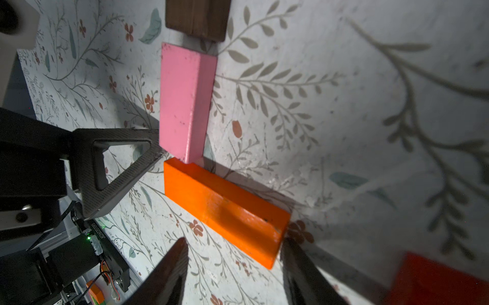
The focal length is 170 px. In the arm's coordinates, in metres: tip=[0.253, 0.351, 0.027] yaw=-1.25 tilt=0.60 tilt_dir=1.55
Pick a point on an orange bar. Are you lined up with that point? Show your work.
Orange bar: at (243, 217)
Going straight down, the gripper lands at: (241, 243)
Offset right in the picture ~ 0.001 m
Offset up in the picture ~ 0.016 m
Picture right, in the arm's axes = (cos(yaw), sin(yaw)) = (cos(-1.25), sin(-1.25)) = (0.315, -0.949)
Picture up, in the arm's axes = (-sin(yaw), cos(yaw)) = (0.949, 0.315)
Move = offset right * picture right + offset up * picture up = 0.001 * (0.315, -0.949) + 0.016 * (0.949, 0.315) = (0.015, 0.004) m
Target = tip + move = (0.253, 0.351) + (0.015, 0.004) = (0.268, 0.355) m
Distance to move = sqrt(0.015**2 + 0.004**2) = 0.016 m
Lined up (within 0.02 m)? 0.016 < 0.02, so yes
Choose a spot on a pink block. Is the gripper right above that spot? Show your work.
Pink block: at (187, 67)
Going straight down, the gripper lands at: (241, 243)
Offset right in the picture ~ -0.031 m
Offset up in the picture ~ 0.088 m
Picture right, in the arm's axes = (cos(yaw), sin(yaw)) = (cos(-1.25), sin(-1.25)) = (0.315, -0.949)
Picture up, in the arm's axes = (-sin(yaw), cos(yaw)) = (0.949, 0.315)
Move = offset right * picture right + offset up * picture up = -0.031 * (0.315, -0.949) + 0.088 * (0.949, 0.315) = (0.074, 0.057) m
Target = tip + move = (0.253, 0.351) + (0.074, 0.057) = (0.327, 0.408) m
Distance to move = sqrt(0.074**2 + 0.057**2) = 0.093 m
Lined up (within 0.02 m)? 0.093 >= 0.02, so no
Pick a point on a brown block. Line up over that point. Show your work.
Brown block: at (196, 17)
Going straight down, the gripper lands at: (241, 243)
Offset right in the picture ~ -0.023 m
Offset up in the picture ~ 0.107 m
Picture right, in the arm's axes = (cos(yaw), sin(yaw)) = (cos(-1.25), sin(-1.25)) = (0.315, -0.949)
Picture up, in the arm's axes = (-sin(yaw), cos(yaw)) = (0.949, 0.315)
Move = offset right * picture right + offset up * picture up = -0.023 * (0.315, -0.949) + 0.107 * (0.949, 0.315) = (0.094, 0.056) m
Target = tip + move = (0.253, 0.351) + (0.094, 0.056) = (0.347, 0.407) m
Distance to move = sqrt(0.094**2 + 0.056**2) = 0.109 m
Lined up before the move (within 0.02 m)? 0.109 >= 0.02, so no
